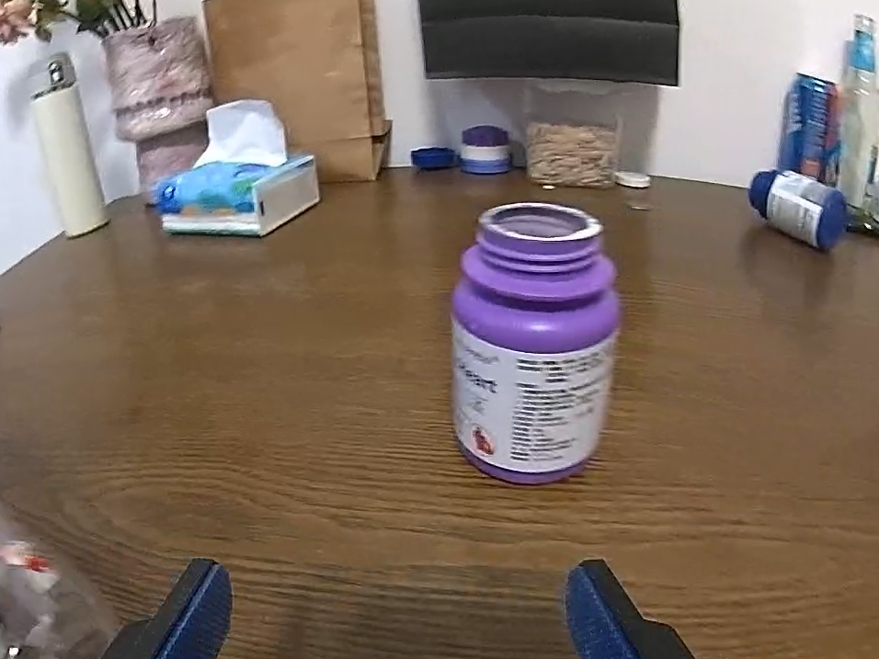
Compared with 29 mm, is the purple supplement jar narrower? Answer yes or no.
no
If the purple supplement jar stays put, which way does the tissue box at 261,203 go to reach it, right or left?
right
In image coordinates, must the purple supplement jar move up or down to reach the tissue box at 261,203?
up
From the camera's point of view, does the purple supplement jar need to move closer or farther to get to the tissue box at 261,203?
farther
